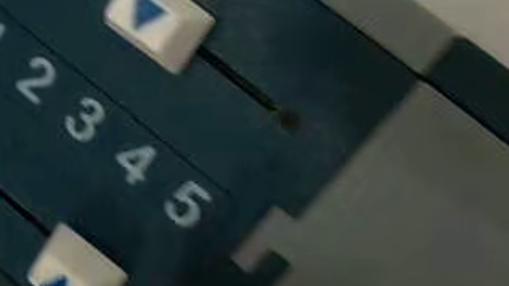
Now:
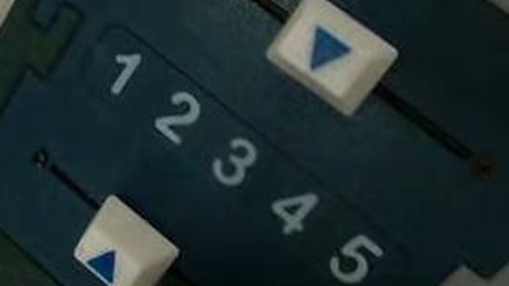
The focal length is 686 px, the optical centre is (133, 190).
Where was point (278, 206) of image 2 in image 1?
[122, 158]
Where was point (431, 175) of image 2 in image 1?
[247, 127]
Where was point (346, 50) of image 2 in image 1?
[162, 12]
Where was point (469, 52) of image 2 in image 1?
[273, 19]
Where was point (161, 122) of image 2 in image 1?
[22, 85]
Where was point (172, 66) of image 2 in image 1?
[30, 34]
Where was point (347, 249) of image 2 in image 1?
[180, 195]
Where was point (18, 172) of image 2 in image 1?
out of view
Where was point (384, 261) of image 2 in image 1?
[212, 204]
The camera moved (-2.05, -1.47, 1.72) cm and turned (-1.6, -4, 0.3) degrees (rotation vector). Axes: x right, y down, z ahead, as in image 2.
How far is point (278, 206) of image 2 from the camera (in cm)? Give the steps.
Match in image 1: (122, 158)
Lens distortion: small
Corrected for the turn = (122, 158) rotated by (1.6, 4, -0.3) degrees = (170, 139)
Disparity in x = 170 - 278 = -108 px
Pixels from centre = 170 - 133 = 37 px
Depth = (focal length · move right - pixels from centre · move ahead) / disparity = (686 · (-2.05) - 37 · 1.72) / (-108) = (-1406.3 - 63.64) / (-108) = -1469.94 / (-108) = 13.6 cm
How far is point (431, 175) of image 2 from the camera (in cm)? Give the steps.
Match in image 1: (247, 127)
Lens distortion: small
Corrected for the turn = (247, 127) rotated by (1.6, 4, -0.3) degrees = (297, 106)
Disparity in x = 297 - 431 = -134 px
Pixels from centre = 297 - 133 = 164 px
Depth = (focal length · move right - pixels from centre · move ahead) / disparity = (686 · (-2.05) - 164 · 1.72) / (-134) = (-1406.3 - 282.08) / (-134) = -1688.38 / (-134) = 12.6 cm
